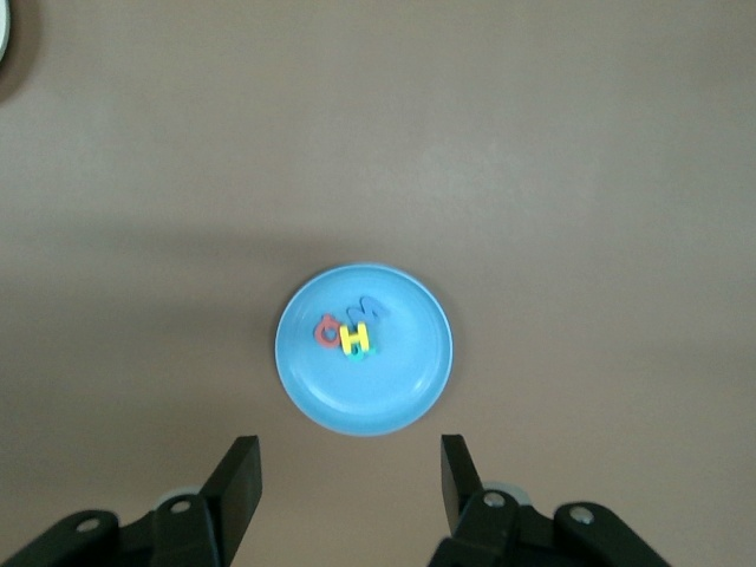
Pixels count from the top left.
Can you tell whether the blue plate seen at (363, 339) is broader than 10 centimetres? yes
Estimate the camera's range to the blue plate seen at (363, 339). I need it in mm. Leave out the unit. 510
